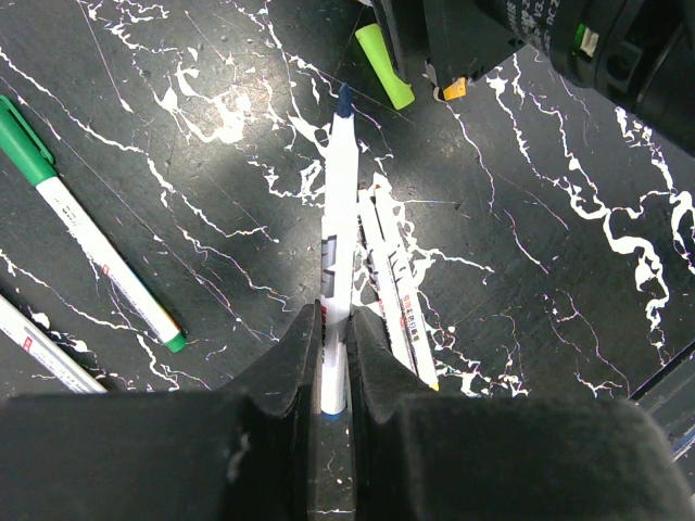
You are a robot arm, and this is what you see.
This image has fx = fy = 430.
Of the surface at (152, 54) and the surface at (477, 60), the lower depth value goes to the surface at (477, 60).
Depth-wise, of the surface at (613, 136) and the surface at (180, 117), the nearer is the surface at (180, 117).
In this image, the depth of the surface at (217, 409) is roughly 1.6 inches.
The surface at (261, 45) has a depth from the camera of 7.9 inches.
The estimated depth of the surface at (210, 134) from the camera is 8.1 inches.
The surface at (261, 45) and the surface at (613, 136) are 8.3 inches apart.
Taking depth into account, the surface at (180, 117) and the surface at (152, 54) are 1.1 inches apart.
